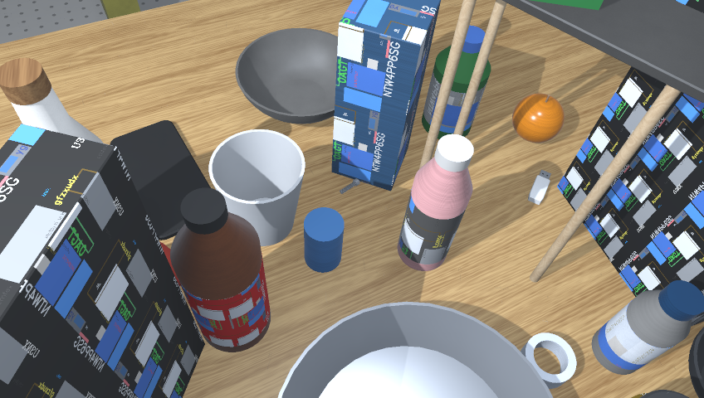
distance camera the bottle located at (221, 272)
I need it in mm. Approx. 394 millimetres
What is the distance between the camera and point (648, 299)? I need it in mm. Approx. 457 millimetres
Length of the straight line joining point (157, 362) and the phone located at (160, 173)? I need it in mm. Approx. 265 millimetres
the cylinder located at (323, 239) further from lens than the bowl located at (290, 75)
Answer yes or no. No
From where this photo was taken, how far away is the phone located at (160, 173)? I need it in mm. Approx. 611 millimetres
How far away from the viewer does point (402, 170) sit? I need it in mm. Approx. 645 millimetres
